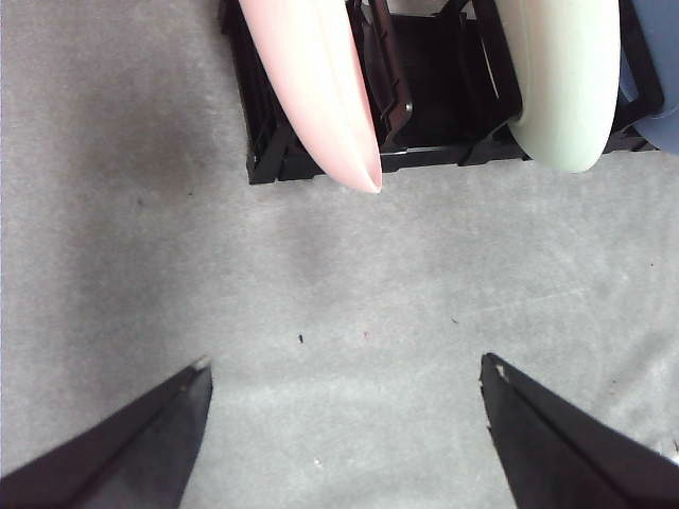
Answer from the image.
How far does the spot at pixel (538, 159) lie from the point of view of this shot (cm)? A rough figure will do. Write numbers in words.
Thirty-one centimetres
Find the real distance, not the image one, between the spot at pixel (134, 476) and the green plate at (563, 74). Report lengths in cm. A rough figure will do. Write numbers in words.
Twenty-four centimetres
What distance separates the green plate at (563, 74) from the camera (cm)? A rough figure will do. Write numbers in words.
Twenty-three centimetres
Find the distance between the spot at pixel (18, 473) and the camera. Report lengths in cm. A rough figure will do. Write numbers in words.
Eight centimetres
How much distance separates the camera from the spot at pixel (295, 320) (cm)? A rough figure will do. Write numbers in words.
Thirty centimetres
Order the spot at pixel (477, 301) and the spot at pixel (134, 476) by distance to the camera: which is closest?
The spot at pixel (134, 476)
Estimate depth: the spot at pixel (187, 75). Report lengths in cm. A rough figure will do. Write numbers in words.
Thirty-one centimetres
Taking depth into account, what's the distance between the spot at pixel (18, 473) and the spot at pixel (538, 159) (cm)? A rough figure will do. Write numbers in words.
Thirty-one centimetres
